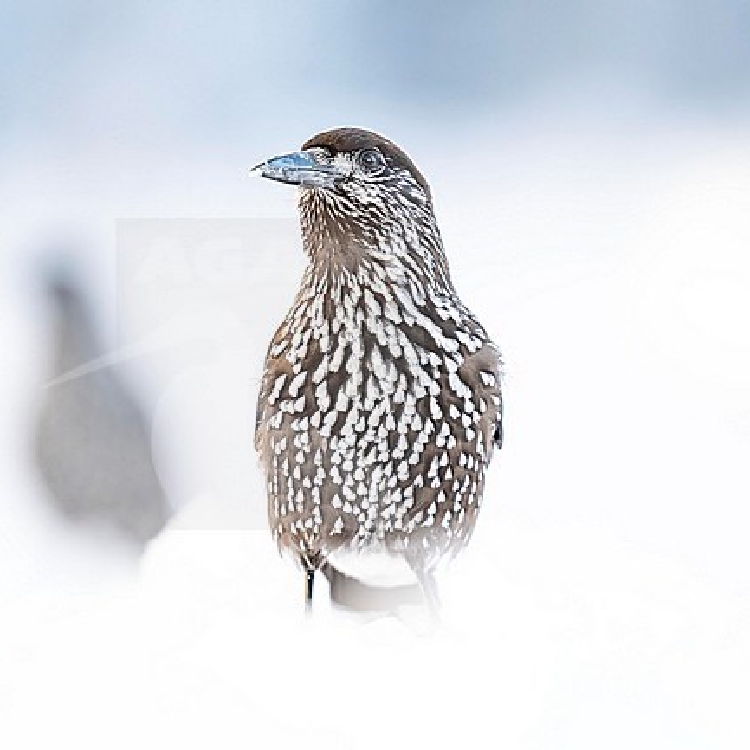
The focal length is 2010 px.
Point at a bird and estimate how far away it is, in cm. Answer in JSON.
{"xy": [373, 378], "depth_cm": 89.2}
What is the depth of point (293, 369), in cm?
91.0
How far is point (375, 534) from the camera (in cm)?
91.4
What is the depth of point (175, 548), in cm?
97.9
